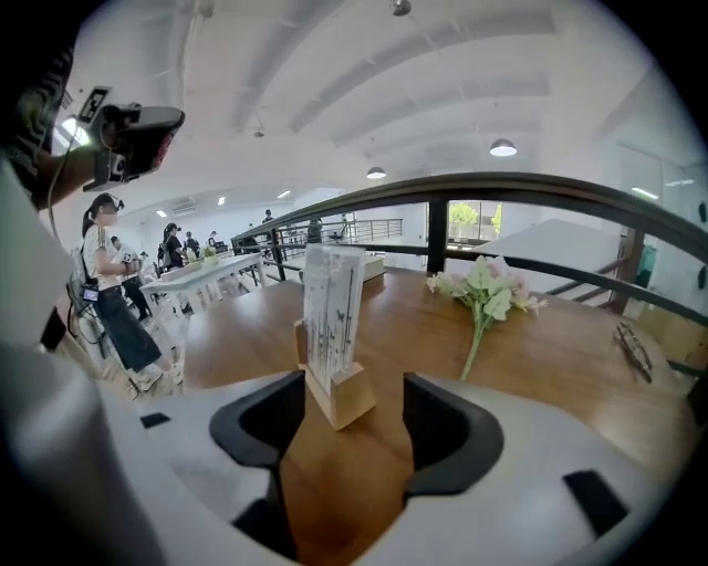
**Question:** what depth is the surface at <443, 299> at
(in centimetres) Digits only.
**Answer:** 31

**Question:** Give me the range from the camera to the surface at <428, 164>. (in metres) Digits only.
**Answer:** 4.86

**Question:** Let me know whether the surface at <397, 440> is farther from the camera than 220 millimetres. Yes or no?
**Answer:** no

